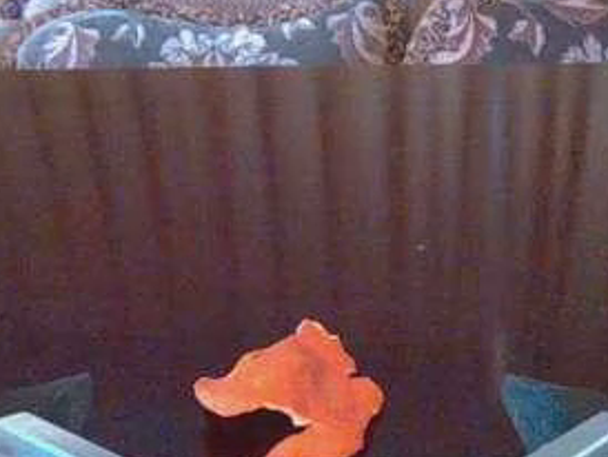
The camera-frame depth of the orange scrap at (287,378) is 227 mm.
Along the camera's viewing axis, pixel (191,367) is 261 mm out.
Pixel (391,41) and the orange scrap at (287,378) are 1312 mm apart.
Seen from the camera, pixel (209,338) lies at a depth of 274 mm.
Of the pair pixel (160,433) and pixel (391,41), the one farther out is pixel (391,41).
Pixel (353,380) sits 240 mm from the camera.
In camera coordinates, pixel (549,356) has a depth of 257 mm.
